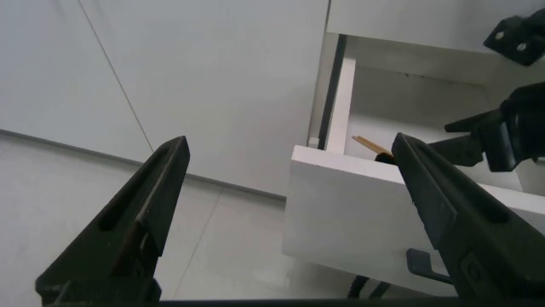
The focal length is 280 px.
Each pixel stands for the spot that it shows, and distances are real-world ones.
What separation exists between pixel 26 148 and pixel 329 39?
0.994 m

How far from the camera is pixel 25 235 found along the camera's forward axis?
2.261ft

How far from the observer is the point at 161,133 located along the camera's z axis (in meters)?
0.564

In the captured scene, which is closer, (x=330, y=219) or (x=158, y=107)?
(x=330, y=219)

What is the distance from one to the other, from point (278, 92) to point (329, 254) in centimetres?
23.9

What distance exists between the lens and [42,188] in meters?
0.772

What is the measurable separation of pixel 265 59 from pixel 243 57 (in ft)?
0.105

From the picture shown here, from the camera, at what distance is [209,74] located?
422 millimetres

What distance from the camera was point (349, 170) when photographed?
8.65 inches

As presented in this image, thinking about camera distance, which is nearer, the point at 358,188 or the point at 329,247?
the point at 358,188

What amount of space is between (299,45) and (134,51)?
26.2 cm

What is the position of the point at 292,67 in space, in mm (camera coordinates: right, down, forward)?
(32, -123, 378)

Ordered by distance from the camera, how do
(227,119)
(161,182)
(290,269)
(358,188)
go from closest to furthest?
(161,182), (358,188), (227,119), (290,269)

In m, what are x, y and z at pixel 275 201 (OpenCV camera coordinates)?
(0.017, 0.122, 0.748)

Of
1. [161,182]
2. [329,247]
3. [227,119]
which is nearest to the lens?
[161,182]

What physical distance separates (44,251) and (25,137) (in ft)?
1.426

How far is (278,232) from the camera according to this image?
2.317 ft

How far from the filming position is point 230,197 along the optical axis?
29.84 inches

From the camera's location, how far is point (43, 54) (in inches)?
19.18

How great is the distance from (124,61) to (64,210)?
520 millimetres

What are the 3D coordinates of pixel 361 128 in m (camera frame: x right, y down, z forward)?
(0.159, -0.049, 0.472)

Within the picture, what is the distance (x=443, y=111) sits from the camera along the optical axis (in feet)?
1.650
